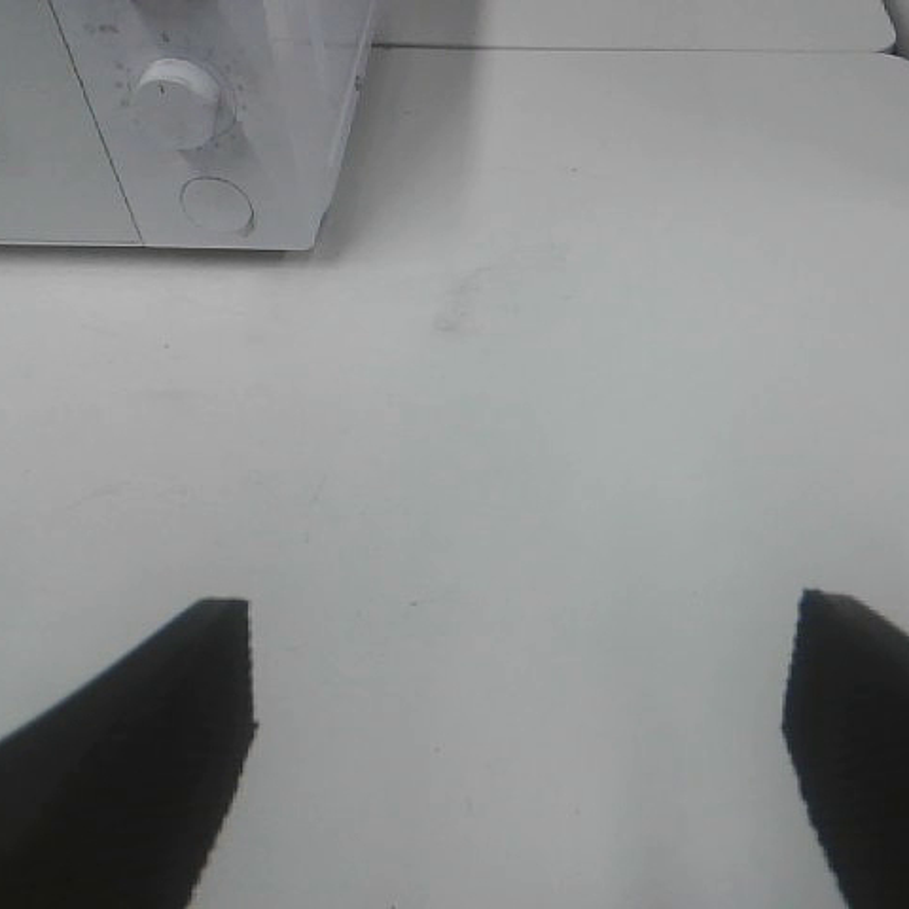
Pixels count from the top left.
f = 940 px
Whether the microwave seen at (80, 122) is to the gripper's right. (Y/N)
N
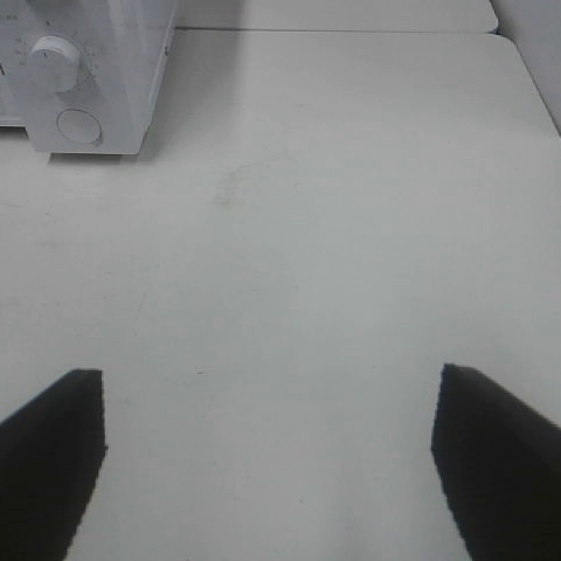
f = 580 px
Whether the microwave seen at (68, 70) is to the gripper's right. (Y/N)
N
